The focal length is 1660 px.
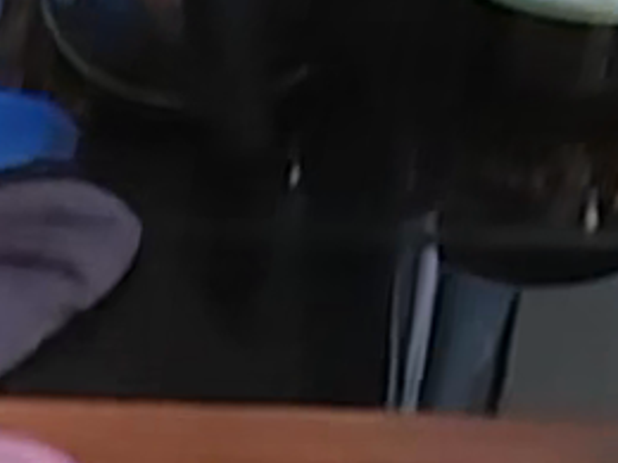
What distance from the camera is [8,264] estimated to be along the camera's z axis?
67.7 cm

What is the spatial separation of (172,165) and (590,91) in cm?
18.3

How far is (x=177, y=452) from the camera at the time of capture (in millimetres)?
645

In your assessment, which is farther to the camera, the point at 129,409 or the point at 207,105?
the point at 207,105

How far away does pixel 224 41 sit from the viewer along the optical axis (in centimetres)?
73.8

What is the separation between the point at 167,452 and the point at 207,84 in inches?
7.03

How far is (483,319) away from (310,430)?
0.658 feet

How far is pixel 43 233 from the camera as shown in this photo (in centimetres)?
67.8

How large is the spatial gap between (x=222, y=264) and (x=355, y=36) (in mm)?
115

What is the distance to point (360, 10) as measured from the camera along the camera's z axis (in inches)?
28.32

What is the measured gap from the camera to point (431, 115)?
2.365 feet

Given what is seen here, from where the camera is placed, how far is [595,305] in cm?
83.1

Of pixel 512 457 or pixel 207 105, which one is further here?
pixel 207 105

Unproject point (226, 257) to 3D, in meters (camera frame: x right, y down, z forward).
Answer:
(-0.036, 0.012, 0.733)

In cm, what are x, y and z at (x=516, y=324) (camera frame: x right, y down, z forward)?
(10.1, 4.5, 83.6)

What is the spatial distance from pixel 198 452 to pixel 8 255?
4.52 inches

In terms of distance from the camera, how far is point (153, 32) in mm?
771

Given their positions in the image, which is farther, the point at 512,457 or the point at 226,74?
the point at 226,74

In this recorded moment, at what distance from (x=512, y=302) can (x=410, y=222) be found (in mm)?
122

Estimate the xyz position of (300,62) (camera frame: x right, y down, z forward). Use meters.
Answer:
(-0.004, -0.074, 0.736)

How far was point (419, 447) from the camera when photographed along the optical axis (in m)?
0.65
